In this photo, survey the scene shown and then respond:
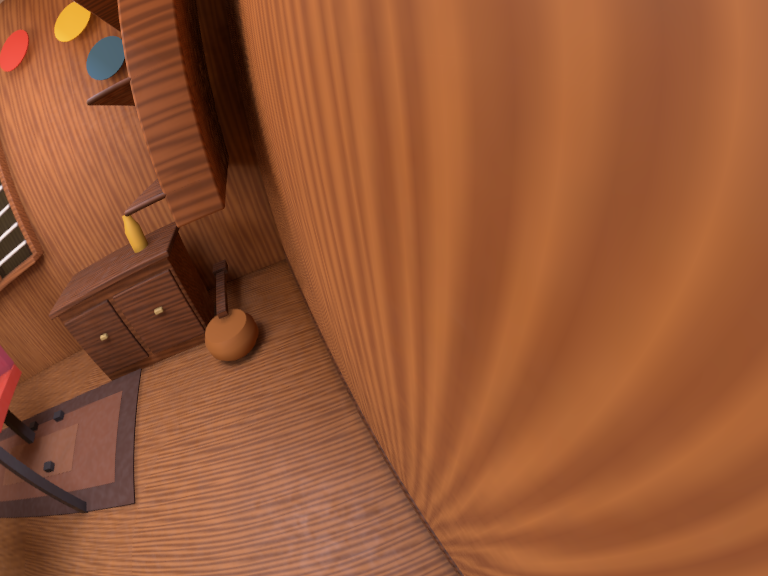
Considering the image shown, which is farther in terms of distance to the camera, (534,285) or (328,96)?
(328,96)

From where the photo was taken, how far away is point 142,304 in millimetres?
1269

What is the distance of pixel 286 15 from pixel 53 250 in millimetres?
2499

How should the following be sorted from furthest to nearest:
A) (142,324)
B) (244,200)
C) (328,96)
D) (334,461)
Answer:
1. (244,200)
2. (142,324)
3. (334,461)
4. (328,96)

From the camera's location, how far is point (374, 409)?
66.2cm

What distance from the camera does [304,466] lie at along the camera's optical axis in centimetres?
101.6

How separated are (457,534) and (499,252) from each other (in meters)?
0.530

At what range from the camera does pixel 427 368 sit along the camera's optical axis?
0.725 ft

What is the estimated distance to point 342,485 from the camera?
3.113ft

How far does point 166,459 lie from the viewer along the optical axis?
1.002m

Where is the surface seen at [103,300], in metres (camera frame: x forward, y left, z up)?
(1.141, 1.548, -0.069)

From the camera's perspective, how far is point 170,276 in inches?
50.80

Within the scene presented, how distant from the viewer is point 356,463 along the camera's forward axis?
1018 millimetres

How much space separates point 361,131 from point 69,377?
2934 mm

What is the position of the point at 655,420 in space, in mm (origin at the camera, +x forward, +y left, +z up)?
(55, -79, -38)

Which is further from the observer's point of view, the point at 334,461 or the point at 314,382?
the point at 314,382

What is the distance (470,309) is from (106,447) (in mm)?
1996

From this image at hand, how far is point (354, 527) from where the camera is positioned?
81.5 cm

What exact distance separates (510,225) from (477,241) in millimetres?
21

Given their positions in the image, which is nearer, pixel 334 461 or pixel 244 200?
pixel 334 461

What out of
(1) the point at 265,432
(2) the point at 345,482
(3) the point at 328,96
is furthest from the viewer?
(1) the point at 265,432

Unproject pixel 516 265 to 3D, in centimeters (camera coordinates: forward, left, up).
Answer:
(9.7, -4.6, 0.8)

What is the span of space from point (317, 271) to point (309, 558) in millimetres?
986
